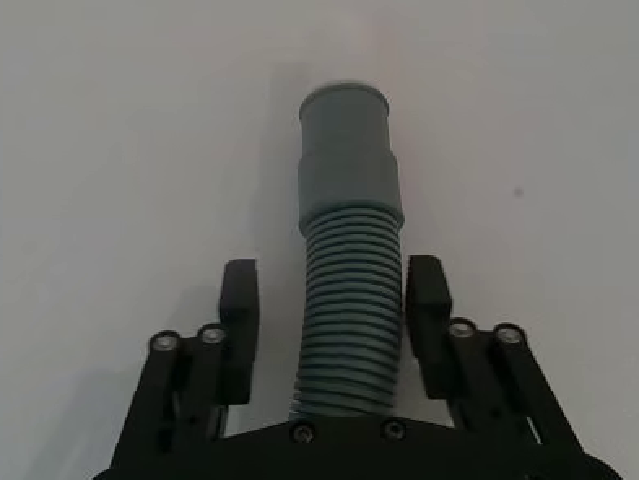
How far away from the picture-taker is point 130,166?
191 mm

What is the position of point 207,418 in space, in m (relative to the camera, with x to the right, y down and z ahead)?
(-0.022, 0.035, 0.126)

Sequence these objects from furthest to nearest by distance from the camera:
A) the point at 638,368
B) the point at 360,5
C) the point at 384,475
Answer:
the point at 360,5, the point at 638,368, the point at 384,475

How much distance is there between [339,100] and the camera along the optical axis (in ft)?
0.58

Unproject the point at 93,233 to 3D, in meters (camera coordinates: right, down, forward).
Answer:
(-0.065, -0.002, 0.183)

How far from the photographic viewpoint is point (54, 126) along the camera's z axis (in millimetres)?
197

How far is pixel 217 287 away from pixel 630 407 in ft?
0.36

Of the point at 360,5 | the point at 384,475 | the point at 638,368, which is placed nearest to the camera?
the point at 384,475

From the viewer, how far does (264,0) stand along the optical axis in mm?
214

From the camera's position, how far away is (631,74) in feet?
0.67

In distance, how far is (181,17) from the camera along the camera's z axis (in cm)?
21.3

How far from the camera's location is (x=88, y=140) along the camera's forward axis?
0.20m

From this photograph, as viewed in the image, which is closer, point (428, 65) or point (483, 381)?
point (483, 381)

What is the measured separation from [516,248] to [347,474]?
88 mm

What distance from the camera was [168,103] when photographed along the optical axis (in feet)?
0.66

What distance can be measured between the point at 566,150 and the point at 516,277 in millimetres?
47

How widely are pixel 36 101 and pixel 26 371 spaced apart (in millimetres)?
87

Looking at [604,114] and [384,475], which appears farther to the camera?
[604,114]

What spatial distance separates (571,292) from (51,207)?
5.80 inches

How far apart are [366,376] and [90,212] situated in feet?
0.31

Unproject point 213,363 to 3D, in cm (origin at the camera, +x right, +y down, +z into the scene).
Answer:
(-2.3, 2.7, 14.0)

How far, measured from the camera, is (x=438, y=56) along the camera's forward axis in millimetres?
200
